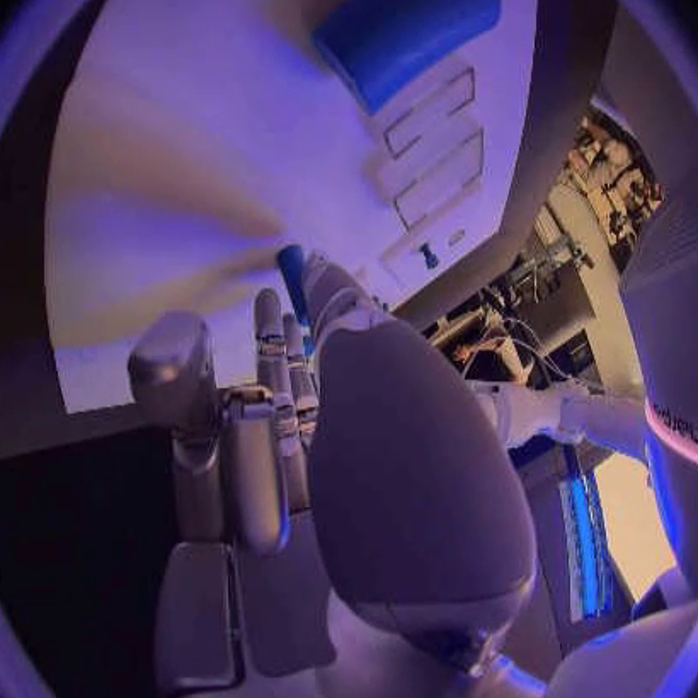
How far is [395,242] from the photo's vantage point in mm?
200

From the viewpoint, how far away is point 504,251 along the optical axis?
0.422 meters

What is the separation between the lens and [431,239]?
0.710 ft

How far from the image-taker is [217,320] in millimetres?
152

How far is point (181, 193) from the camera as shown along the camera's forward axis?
0.245ft

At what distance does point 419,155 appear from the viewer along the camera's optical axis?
0.360 ft

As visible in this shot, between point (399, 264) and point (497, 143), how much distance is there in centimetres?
13.7

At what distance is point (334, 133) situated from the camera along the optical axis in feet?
0.308

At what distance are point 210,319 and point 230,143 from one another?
3.97 inches

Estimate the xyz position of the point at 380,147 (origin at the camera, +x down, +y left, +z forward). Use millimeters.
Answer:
(-91, -17, 110)

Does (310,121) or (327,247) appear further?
(327,247)

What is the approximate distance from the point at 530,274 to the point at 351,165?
161.1 cm

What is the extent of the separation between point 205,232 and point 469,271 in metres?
0.450

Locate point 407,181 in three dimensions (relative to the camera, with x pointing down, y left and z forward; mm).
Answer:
(-80, -34, 121)

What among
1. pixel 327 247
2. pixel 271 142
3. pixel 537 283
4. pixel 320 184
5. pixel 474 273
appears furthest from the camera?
pixel 537 283

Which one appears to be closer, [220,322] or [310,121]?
[310,121]

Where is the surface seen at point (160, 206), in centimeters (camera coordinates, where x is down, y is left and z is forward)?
(-5.0, 7.9, 7.2)

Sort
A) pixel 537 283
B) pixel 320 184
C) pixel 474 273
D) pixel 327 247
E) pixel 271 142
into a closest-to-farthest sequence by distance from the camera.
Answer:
pixel 271 142, pixel 320 184, pixel 327 247, pixel 474 273, pixel 537 283

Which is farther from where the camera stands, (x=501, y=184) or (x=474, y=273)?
(x=474, y=273)

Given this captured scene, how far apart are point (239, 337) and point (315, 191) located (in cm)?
12.1

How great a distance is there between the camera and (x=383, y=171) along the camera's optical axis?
0.405 ft

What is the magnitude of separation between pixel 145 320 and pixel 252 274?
7.2 centimetres

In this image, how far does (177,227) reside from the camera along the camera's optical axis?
84 millimetres
